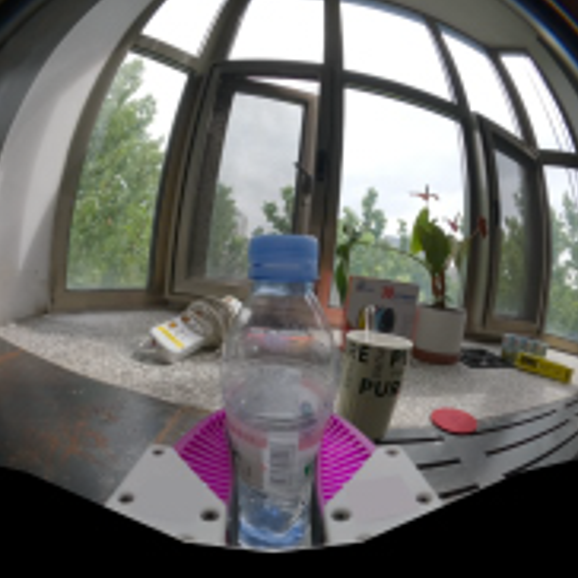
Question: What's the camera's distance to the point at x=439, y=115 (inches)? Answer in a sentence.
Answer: The point at x=439, y=115 appears at a camera distance of 41.1 in.

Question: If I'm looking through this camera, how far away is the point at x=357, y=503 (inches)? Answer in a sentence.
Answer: Along the camera's viewing axis, the point at x=357, y=503 is 2.6 in out.

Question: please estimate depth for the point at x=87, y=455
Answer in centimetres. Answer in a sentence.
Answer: Measured from the camera, the point at x=87, y=455 is 18.5 cm away.

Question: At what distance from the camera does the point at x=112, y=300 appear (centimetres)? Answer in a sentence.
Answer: The distance from the camera to the point at x=112, y=300 is 86.0 cm.

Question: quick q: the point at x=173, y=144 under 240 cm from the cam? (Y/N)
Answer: Y

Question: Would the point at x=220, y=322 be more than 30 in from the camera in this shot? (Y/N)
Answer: N

